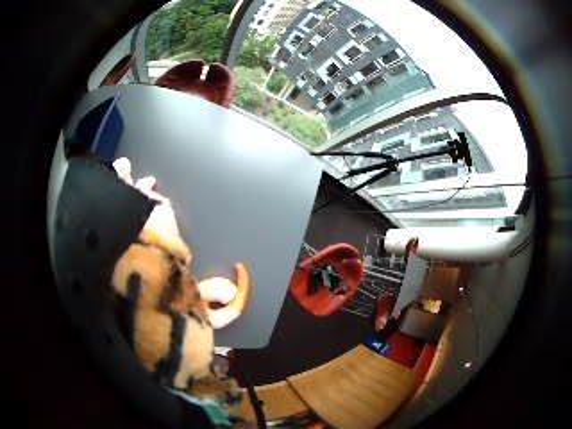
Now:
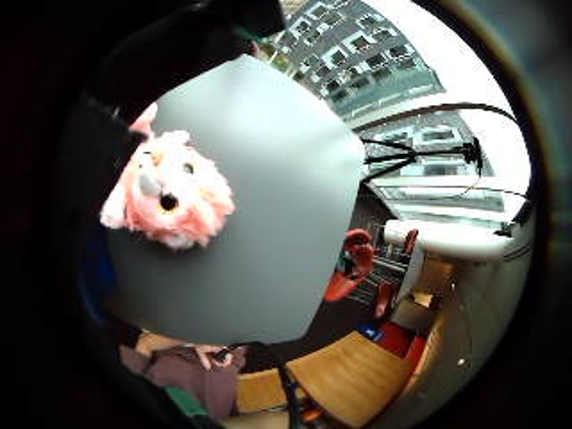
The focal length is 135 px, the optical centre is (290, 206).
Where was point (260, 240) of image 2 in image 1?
[211, 251]
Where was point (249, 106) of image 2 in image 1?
[203, 141]
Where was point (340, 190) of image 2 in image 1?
[297, 205]
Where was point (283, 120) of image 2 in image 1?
[233, 149]
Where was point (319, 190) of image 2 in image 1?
[268, 209]
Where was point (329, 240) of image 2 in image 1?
[283, 255]
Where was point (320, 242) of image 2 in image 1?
[272, 256]
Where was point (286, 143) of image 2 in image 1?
[235, 169]
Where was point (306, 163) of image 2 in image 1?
[255, 185]
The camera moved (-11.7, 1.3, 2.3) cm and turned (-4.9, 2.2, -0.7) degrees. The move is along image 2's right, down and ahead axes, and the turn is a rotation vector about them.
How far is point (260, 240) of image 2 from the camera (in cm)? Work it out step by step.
In image 1: (211, 251)
Lens distortion: too large to triangulate
Depth ≈ 21.1 cm
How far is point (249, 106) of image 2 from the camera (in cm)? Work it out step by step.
In image 1: (203, 141)
Lens distortion: too large to triangulate
Depth ≈ 18.9 cm
